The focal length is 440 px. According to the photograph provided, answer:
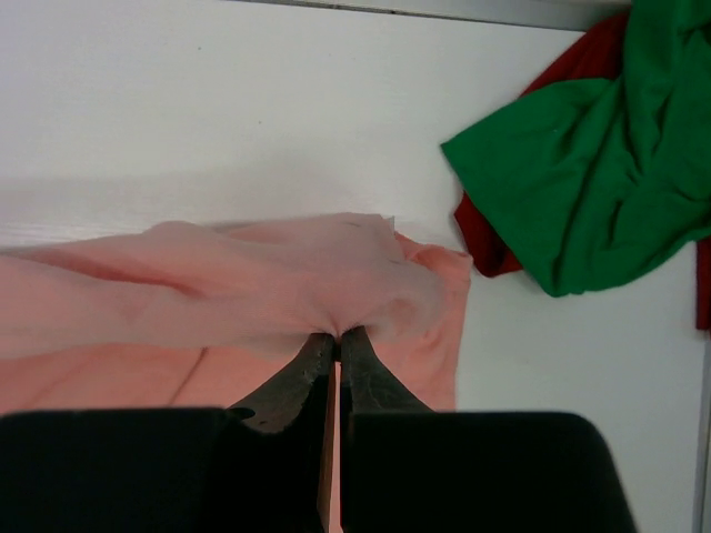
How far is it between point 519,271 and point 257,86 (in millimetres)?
255

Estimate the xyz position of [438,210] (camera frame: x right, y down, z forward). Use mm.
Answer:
(65, -48, 353)

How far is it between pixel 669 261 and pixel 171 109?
1.422ft

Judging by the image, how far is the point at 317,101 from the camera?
1.092 ft

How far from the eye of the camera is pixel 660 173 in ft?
1.154

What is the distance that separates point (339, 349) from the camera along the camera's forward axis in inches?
4.53

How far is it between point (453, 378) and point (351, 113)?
228 mm

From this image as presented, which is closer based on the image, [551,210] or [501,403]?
[551,210]

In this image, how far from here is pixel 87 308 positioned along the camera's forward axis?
0.246 meters

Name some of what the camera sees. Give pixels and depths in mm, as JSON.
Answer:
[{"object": "bright green t-shirt", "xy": [589, 167], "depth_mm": 335}, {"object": "dark red cloth", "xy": [487, 239], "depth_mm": 346}]

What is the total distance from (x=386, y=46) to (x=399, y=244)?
15.5 centimetres

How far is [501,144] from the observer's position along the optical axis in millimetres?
333

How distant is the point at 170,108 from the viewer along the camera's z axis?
318 mm

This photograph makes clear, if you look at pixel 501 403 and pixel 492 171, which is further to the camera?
pixel 501 403

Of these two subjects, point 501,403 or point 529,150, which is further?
point 501,403

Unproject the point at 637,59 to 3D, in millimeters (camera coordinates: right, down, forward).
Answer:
(205, -154, 318)

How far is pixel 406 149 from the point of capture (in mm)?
345

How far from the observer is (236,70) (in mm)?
323
